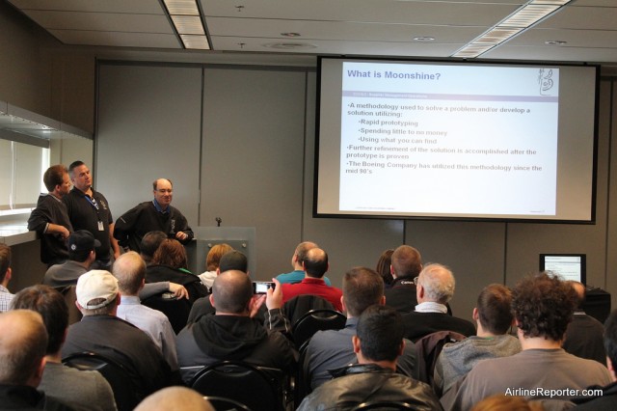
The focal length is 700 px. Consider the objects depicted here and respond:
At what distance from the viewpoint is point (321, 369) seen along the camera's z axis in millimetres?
3139

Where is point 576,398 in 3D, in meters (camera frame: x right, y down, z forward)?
(0.78, 0.56, 2.05)

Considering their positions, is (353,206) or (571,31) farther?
(353,206)

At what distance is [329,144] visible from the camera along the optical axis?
7.61 metres

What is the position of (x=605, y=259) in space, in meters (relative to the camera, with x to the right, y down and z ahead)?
(3.59, 0.65, 8.49)

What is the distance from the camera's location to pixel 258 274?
8250mm

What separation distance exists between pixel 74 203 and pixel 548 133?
497 cm

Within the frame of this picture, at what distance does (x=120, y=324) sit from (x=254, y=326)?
1.93 ft

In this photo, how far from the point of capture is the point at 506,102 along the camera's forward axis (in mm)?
7656

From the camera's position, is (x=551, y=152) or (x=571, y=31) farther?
(x=551, y=152)

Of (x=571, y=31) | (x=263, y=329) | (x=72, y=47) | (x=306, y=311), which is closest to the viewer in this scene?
(x=263, y=329)

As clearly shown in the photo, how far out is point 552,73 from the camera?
7.65 m

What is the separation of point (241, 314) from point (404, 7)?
3.16 m

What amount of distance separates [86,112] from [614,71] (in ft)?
19.8

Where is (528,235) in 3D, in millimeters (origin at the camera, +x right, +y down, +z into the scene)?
(2634, 363, 8406)

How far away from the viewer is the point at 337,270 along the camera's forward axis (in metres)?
8.23

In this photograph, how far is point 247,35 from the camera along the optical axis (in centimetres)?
662

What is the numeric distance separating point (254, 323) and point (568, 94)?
570 cm

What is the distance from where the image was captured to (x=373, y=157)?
7.65m

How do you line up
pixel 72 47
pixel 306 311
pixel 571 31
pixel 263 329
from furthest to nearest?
pixel 72 47
pixel 571 31
pixel 306 311
pixel 263 329

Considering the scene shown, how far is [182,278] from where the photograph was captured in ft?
15.2

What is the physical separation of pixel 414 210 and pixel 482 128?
1166 mm

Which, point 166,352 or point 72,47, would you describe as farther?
point 72,47
